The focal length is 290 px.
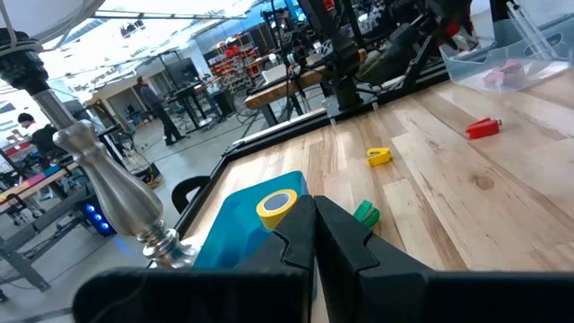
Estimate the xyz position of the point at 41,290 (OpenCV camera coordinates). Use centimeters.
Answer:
(-246.5, 125.5, 286.4)

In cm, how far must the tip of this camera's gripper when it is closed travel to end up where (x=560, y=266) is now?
23.0

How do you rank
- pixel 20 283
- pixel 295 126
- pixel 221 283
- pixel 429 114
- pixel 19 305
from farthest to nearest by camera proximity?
pixel 20 283, pixel 19 305, pixel 295 126, pixel 429 114, pixel 221 283

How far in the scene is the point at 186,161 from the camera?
4030 mm

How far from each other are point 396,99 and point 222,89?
14.919ft

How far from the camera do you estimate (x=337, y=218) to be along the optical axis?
0.277 feet

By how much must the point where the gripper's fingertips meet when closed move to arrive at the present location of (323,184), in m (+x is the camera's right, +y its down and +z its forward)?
(0.045, 0.014, 0.362)

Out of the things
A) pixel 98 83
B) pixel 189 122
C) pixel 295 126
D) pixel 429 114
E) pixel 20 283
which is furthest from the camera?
pixel 189 122

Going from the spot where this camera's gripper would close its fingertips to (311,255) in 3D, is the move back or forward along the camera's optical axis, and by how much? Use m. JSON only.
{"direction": "back", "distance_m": 0.044}

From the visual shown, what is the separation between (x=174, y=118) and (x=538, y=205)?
18.477 feet

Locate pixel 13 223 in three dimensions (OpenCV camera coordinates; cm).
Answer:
(-293.0, 63.5, 306.2)

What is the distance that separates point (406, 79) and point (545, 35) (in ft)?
0.81

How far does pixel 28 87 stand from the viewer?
302mm

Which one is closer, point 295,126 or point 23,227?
point 295,126

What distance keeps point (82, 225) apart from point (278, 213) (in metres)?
4.40

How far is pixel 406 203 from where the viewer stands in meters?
0.35

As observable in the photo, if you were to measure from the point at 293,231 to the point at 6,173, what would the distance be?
4.53 m

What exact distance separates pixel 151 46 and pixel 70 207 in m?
2.83

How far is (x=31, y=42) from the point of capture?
12.36 inches

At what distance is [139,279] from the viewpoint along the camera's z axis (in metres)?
0.04

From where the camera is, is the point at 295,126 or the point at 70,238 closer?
the point at 295,126

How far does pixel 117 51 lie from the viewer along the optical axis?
178.79 inches

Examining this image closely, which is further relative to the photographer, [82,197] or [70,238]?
[70,238]

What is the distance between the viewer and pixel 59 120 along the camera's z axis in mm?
312

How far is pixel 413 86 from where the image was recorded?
2.213 ft

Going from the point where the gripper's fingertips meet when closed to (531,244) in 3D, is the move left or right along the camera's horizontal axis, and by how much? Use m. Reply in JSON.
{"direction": "right", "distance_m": 0.193}

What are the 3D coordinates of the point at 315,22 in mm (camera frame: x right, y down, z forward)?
(59, -324, 663)
